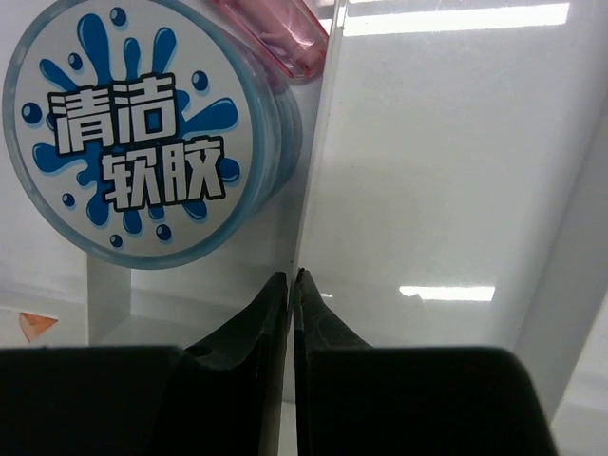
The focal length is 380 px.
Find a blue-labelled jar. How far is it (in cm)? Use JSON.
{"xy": [150, 133], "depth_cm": 8.7}
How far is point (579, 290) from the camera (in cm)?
15.2
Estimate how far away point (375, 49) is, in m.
0.139
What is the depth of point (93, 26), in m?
0.081
